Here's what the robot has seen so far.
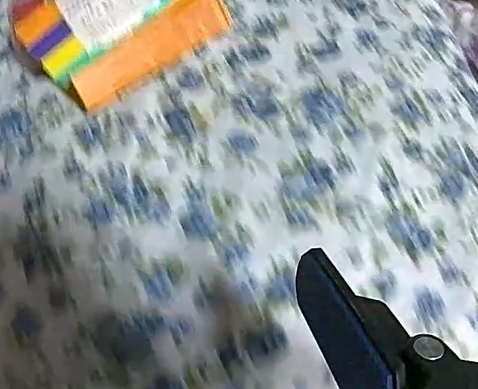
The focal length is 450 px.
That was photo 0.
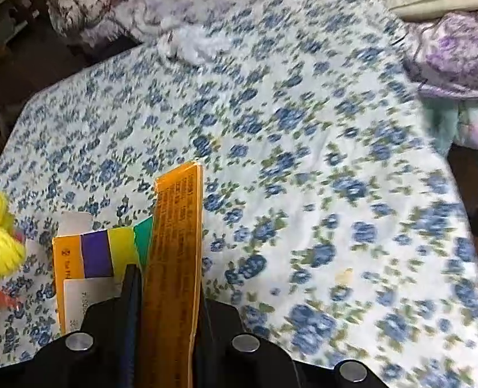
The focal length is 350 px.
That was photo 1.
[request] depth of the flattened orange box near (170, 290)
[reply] 3.9 in
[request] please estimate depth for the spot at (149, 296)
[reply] 3.9 in
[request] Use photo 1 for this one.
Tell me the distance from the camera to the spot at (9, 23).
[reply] 98.0 in
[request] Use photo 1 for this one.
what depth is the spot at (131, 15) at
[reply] 37.9 in
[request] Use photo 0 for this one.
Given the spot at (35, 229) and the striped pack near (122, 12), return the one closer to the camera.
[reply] the spot at (35, 229)
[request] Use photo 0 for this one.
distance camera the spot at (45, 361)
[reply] 6.3 in
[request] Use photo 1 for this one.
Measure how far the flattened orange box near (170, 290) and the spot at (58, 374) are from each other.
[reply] 1.7 in
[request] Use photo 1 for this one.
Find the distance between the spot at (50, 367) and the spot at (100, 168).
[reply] 10.7 in
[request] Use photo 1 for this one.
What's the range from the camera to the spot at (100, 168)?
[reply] 12.2 in
